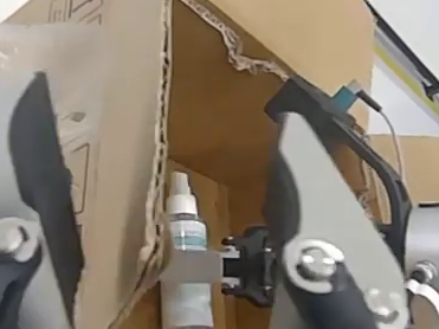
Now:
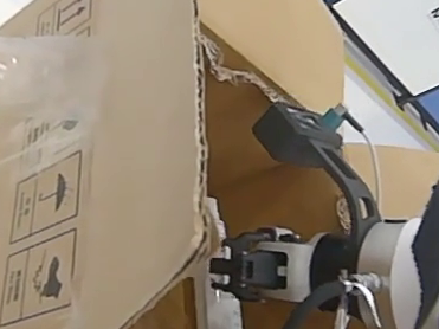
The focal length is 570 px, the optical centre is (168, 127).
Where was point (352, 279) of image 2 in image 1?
moved
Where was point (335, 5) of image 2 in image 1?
out of view
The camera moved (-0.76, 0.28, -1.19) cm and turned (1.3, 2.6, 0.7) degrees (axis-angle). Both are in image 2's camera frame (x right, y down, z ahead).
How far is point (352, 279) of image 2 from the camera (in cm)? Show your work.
In image 1: it moved, so can't triangulate
Estimated depth: about 35.3 cm
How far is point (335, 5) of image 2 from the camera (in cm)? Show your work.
In image 1: out of view, so can't triangulate
Estimated depth: about 331.7 cm
